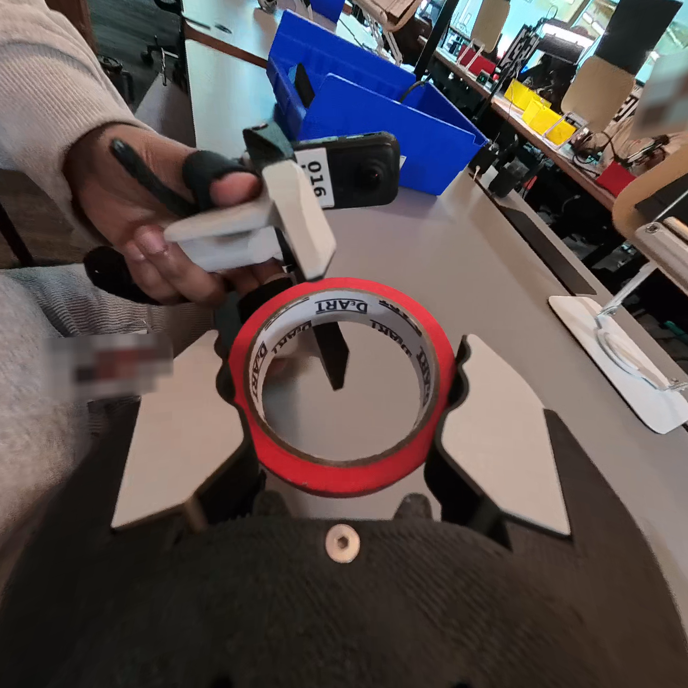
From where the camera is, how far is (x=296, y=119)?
36.4cm

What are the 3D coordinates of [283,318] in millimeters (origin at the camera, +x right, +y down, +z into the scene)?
(-28, -12, 136)

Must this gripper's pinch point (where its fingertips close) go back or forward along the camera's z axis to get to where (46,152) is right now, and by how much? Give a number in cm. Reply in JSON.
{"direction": "forward", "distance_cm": 2.4}

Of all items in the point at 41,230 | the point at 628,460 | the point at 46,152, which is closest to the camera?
the point at 46,152

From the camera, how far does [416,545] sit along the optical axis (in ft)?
0.17

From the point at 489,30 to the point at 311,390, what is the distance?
118.81 inches

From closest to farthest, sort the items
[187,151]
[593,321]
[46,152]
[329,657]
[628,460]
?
[329,657]
[187,151]
[46,152]
[628,460]
[593,321]

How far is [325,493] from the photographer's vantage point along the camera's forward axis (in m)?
0.09

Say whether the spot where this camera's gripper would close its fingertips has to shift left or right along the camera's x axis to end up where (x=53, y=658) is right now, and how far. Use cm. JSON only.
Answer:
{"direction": "left", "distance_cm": 4.1}

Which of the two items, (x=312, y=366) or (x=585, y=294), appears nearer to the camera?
(x=312, y=366)

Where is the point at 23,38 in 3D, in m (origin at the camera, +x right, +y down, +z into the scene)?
(-0.172, -0.164, 0.155)

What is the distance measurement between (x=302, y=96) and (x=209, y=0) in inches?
18.57

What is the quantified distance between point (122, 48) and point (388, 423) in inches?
111.13

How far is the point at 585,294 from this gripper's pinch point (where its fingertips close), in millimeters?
605

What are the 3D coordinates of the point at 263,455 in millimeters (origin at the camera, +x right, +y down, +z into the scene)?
(-27, 37, 96)

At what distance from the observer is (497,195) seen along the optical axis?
2.191ft

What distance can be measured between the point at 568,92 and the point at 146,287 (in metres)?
2.40

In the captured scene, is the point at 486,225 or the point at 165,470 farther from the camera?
the point at 486,225

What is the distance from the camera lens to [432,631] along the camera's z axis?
0.135ft

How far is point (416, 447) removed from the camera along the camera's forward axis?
98 millimetres

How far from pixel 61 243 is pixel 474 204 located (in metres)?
1.24

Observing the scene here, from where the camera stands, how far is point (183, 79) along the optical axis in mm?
576

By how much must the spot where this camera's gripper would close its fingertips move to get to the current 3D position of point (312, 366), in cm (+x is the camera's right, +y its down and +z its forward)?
(-2.4, 2.4, 7.8)

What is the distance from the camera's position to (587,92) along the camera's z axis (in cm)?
152.5

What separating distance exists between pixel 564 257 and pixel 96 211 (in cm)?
76.5

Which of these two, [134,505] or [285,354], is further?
[285,354]

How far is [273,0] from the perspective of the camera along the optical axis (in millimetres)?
752
